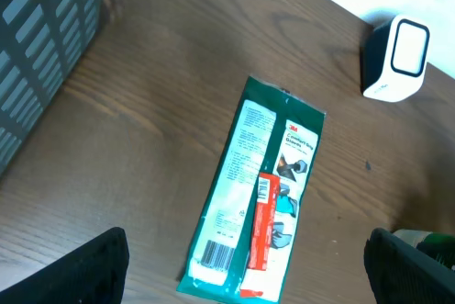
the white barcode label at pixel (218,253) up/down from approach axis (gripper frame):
215 millimetres down
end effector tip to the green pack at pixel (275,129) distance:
342 millimetres
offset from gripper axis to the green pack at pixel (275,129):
44 millimetres right / 106 millimetres down
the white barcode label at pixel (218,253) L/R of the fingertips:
Left
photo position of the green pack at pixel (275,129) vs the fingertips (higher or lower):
Higher
